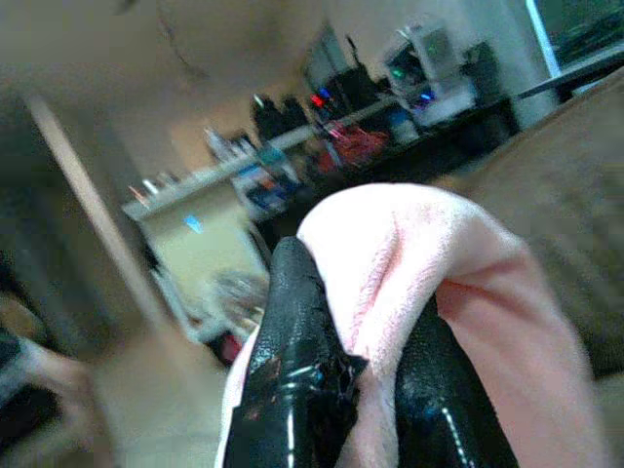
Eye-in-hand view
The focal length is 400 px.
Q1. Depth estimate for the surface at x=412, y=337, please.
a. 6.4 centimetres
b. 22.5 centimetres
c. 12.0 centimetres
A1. a

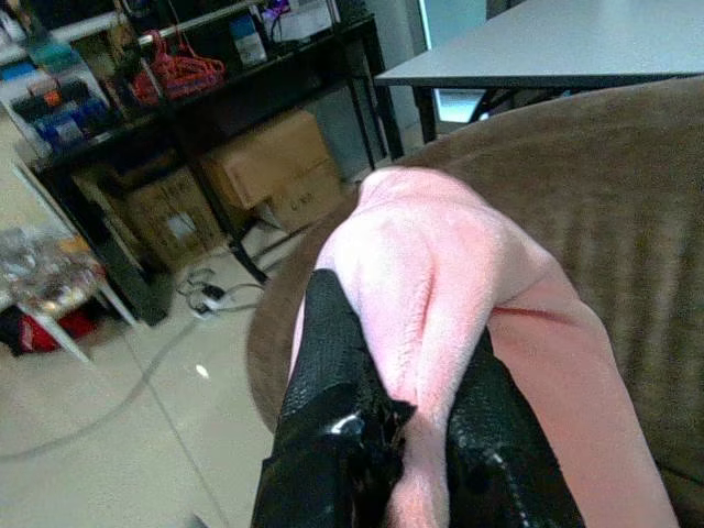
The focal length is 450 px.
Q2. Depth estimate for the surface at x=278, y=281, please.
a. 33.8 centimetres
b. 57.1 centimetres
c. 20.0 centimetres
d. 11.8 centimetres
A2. b

